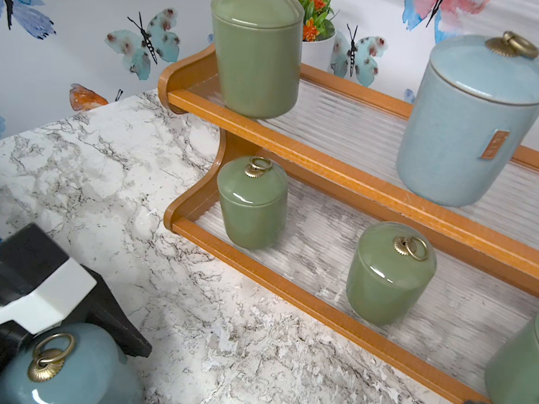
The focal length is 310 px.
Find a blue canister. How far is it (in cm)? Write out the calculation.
Position in the image: (485, 92)
Edge pixels: (421, 84), (517, 147)
Size in pixels = sqrt((517 - 421)^2 + (147 - 84)^2) = 115 px
Real size ≈ 7.3 cm
Depth = focal length * real size / size in pixels = 310 * 7.3 / 115 = 19.7 cm
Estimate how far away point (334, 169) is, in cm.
24.7
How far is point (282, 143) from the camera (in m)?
0.262
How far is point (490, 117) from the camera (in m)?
0.187
